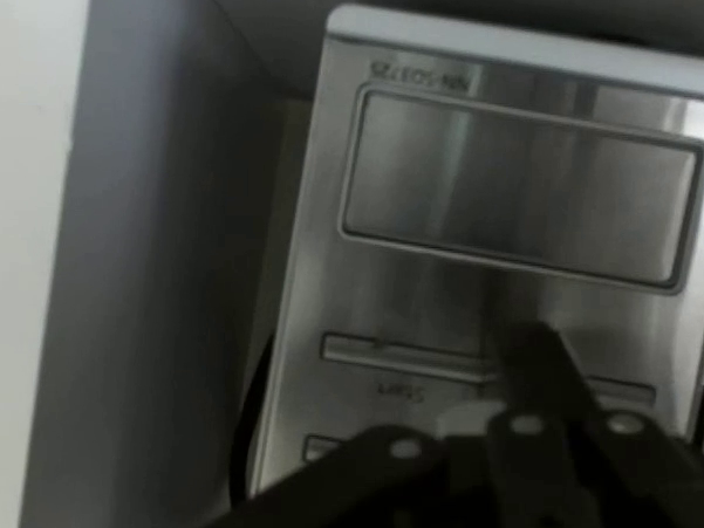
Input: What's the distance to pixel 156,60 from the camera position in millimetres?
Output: About 212 millimetres.
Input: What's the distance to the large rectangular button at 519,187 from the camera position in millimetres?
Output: About 165 millimetres.
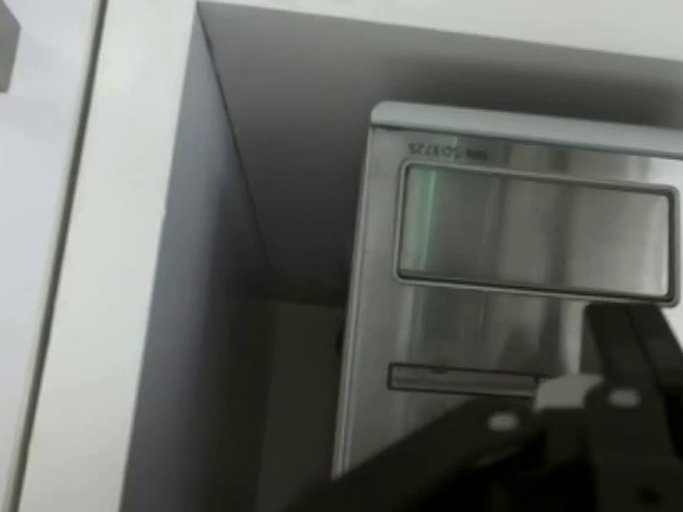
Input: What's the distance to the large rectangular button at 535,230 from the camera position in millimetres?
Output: About 202 millimetres.
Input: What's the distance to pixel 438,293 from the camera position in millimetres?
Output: About 200 millimetres.
